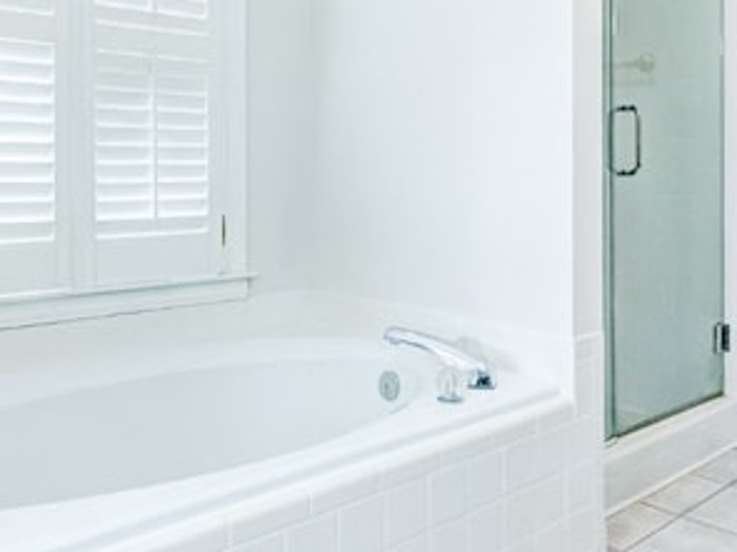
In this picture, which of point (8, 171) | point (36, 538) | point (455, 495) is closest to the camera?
point (36, 538)

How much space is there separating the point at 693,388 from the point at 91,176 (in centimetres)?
207

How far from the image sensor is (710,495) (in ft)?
7.85

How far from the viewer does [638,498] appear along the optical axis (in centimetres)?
239

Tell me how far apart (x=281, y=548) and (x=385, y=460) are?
25 cm

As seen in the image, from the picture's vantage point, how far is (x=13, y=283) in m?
2.14

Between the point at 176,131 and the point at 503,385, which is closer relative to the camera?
the point at 503,385

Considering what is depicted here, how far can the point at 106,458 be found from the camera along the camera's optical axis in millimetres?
2081

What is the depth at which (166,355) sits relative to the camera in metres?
2.23

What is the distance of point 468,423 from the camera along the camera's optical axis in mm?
1698

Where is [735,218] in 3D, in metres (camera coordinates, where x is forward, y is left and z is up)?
(2.76, -1.34, 0.21)

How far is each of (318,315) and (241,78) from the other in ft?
2.70

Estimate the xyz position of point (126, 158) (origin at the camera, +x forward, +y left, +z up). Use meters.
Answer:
(2.28, 0.68, 0.34)

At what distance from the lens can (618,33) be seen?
226 cm

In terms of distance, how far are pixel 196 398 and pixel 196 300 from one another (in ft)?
1.29

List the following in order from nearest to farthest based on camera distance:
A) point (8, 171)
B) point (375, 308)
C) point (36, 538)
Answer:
point (36, 538) < point (8, 171) < point (375, 308)

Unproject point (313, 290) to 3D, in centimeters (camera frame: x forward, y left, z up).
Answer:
(275, 18, -4)

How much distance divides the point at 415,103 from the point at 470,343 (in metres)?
0.73

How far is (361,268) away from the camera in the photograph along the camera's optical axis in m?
2.56

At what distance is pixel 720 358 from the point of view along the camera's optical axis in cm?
282

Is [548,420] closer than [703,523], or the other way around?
[548,420]

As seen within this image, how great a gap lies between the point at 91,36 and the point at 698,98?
1985mm
